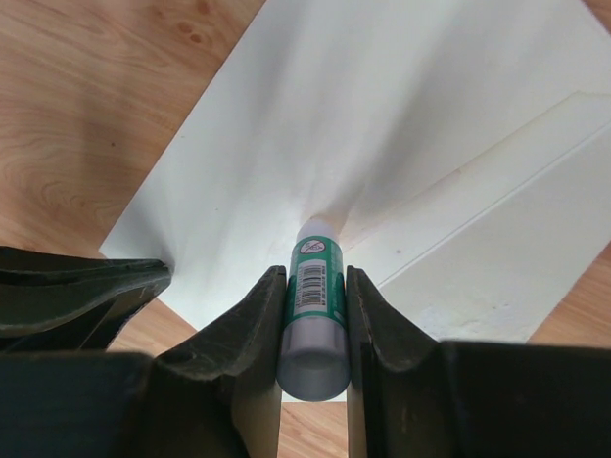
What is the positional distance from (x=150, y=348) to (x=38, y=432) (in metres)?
0.246

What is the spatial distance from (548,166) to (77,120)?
195 millimetres

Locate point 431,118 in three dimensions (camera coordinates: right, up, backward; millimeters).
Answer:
(45, 39, -148)

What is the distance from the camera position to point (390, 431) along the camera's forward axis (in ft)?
0.187

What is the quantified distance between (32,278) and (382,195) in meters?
0.130

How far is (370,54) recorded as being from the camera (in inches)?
5.62

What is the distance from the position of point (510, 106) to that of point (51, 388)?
0.488ft

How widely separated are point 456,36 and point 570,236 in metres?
0.085

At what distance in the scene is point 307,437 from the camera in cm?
26.0

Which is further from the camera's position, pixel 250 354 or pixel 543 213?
pixel 543 213

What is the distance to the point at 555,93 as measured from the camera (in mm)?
134

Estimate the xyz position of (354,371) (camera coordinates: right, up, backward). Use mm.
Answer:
(11, -32, -94)

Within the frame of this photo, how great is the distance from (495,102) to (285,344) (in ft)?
0.345

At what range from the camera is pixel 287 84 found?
15.6cm

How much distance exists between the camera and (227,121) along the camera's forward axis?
0.557ft

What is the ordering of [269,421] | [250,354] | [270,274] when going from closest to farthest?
[250,354] → [269,421] → [270,274]

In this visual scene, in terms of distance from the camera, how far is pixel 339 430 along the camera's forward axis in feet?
0.815

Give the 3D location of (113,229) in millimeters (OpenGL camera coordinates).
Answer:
(-98, 0, -216)

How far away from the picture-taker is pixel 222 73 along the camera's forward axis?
6.31 inches

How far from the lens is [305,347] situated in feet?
0.347

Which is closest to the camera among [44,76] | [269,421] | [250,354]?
[250,354]

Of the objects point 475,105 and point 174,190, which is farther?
point 174,190

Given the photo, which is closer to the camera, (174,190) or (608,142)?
(608,142)
